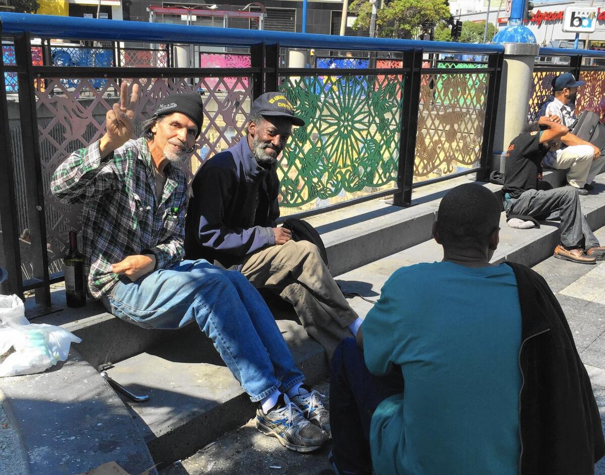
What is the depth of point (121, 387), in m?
2.963
